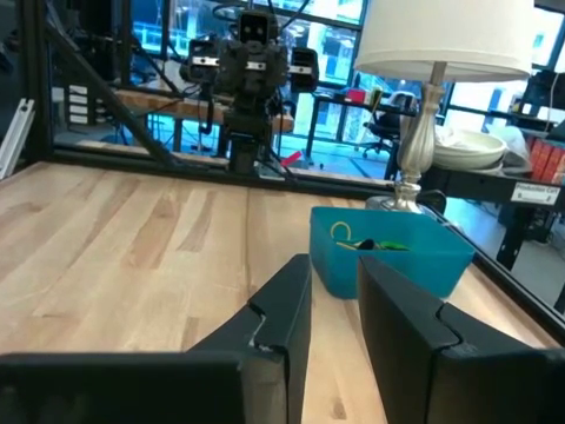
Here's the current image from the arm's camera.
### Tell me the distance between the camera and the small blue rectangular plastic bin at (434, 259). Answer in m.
approx. 0.440 metres

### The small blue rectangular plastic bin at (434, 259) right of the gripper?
yes

